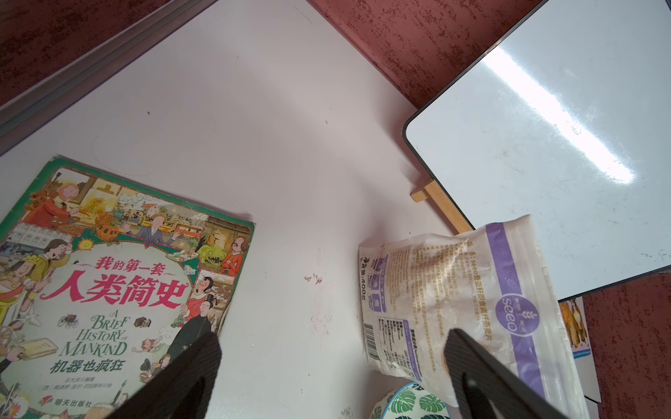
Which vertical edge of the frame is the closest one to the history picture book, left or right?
left
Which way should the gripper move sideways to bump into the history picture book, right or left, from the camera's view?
left
